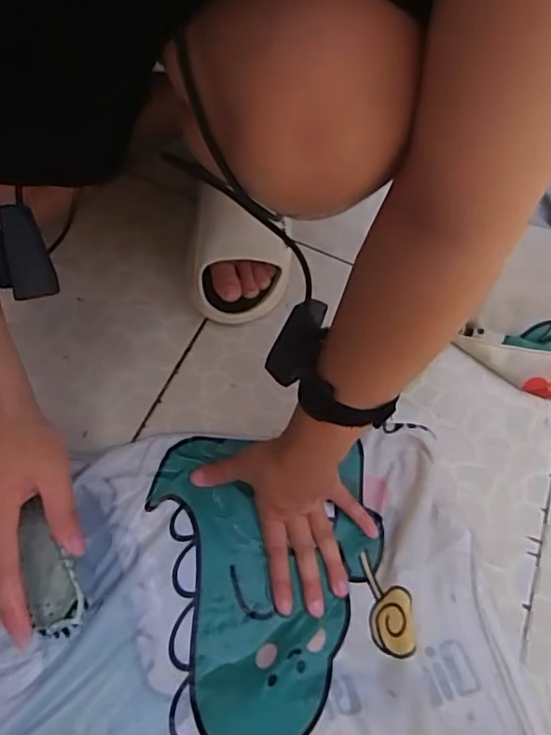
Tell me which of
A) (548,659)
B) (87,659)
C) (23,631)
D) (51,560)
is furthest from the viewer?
(548,659)

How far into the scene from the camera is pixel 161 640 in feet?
1.582

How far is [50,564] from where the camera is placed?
402 mm

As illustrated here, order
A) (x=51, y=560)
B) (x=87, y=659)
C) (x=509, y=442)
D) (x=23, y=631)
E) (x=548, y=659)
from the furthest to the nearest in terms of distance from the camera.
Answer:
(x=509, y=442)
(x=548, y=659)
(x=87, y=659)
(x=51, y=560)
(x=23, y=631)

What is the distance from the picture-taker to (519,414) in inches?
23.90

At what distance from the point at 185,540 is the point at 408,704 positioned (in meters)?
0.224

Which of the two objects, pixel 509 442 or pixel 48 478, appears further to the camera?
pixel 509 442

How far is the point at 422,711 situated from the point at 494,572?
0.441 ft

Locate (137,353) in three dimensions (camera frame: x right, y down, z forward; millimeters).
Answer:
(-155, -19, 593)

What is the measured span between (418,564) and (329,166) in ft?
1.298

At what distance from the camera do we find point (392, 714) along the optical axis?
0.474 m

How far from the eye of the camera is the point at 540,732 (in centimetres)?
48.8

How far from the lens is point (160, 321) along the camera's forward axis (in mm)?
613

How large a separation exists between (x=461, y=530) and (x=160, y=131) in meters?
0.577

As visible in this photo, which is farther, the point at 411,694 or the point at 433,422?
the point at 433,422

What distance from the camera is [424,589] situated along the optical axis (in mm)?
524

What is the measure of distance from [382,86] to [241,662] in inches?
17.88

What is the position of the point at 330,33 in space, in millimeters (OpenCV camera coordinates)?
(24, -147, 224)

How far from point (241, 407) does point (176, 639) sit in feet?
0.715

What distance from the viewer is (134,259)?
0.646 metres

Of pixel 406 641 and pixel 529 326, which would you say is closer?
pixel 406 641

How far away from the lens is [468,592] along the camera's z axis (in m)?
0.521

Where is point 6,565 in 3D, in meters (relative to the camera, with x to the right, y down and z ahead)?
(-0.178, 0.128, 0.361)
